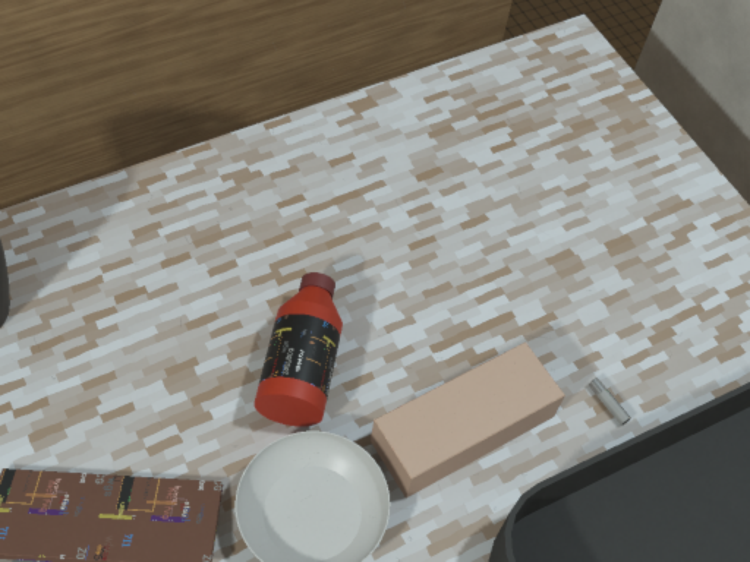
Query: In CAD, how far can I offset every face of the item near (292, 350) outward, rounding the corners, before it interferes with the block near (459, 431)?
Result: 4.0 centimeters
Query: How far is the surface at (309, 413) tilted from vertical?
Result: 0 degrees
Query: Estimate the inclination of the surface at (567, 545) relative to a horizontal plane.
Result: 0 degrees
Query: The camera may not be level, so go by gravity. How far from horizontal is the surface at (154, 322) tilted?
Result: 0 degrees
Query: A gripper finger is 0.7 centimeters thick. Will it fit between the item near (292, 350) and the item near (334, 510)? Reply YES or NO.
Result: YES
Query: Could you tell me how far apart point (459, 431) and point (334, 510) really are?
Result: 11.5 centimeters
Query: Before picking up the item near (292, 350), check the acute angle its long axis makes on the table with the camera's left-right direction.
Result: 81 degrees
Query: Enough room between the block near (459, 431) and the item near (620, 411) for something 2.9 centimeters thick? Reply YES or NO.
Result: YES
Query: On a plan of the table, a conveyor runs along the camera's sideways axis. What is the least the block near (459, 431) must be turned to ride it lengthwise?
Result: 31 degrees
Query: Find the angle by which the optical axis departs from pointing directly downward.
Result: 33 degrees
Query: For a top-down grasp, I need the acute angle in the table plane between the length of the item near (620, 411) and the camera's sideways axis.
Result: 57 degrees
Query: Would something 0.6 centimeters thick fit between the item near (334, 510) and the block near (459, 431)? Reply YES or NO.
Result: YES
